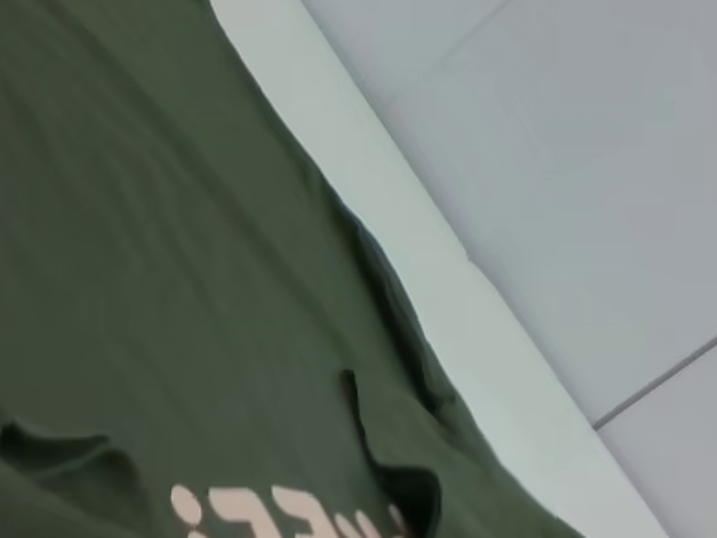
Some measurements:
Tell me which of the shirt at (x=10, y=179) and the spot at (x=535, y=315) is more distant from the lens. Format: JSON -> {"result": "spot at (x=535, y=315)"}
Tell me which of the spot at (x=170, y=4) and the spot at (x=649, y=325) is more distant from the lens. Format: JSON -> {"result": "spot at (x=649, y=325)"}
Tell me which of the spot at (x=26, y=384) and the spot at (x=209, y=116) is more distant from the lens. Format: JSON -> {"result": "spot at (x=209, y=116)"}
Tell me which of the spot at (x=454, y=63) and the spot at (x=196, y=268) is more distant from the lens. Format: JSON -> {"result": "spot at (x=454, y=63)"}
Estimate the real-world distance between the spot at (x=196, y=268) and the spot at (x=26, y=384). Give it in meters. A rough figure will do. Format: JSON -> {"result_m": 0.16}
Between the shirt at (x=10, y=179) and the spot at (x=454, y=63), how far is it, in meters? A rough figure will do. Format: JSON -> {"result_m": 0.76}
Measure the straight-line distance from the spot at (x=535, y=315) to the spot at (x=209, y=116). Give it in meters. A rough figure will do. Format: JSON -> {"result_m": 0.46}
